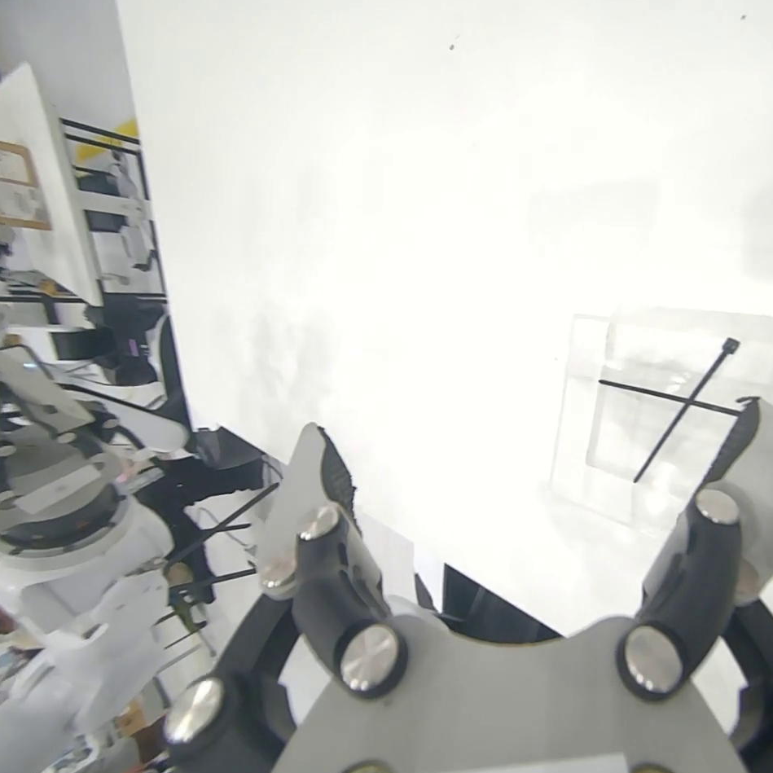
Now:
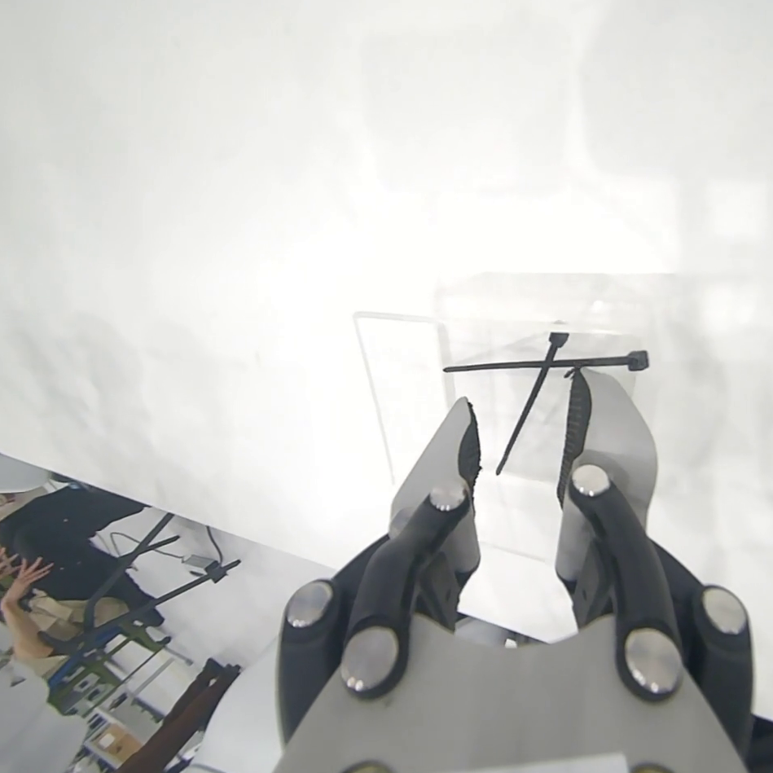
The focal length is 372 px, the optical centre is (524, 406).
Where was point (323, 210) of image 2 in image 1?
[540, 250]
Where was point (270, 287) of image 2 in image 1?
[474, 301]
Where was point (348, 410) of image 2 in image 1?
[503, 406]
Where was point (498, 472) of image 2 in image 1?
[635, 481]
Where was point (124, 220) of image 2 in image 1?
[382, 246]
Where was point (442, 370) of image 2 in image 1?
[598, 381]
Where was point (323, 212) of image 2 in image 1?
[540, 252]
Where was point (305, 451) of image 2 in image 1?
[449, 438]
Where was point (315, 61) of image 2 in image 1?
[571, 157]
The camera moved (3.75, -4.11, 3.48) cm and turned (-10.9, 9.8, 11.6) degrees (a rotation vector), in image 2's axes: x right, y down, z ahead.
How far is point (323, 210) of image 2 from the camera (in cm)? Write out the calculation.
Same point in image 1: (540, 250)
Lens distortion: small
Without the rotation = (540, 250) rotated by (10.9, -9.8, -11.6) degrees = (431, 162)
Disparity in x = 431 - 323 = 108 px
Pixels from centre = 431 - 524 = -93 px
Depth = (focal length · move right - pixels from centre · move ahead) / disparity = (372 · 3.75 - (-93) · 3.48) / 108 = (1395 - (-323.64)) / 108 = 1718.64 / 108 = 15.9 cm
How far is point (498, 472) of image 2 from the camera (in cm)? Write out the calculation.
Same point in image 1: (635, 481)
Lens distortion: small
Without the rotation = (635, 481) rotated by (10.9, -9.8, -11.6) degrees = (573, 392)
Disparity in y = 392 - 472 = -80 px
Pixels from centre = 392 - 406 = -14 px
Depth = (focal length · move down - pixels from centre · move ahead) / disparity = (372 · (-4.11) - (-14) · 3.48) / (-80) = (-1528.92 - (-48.72)) / (-80) = -1480.2 / (-80) = 18.5 cm
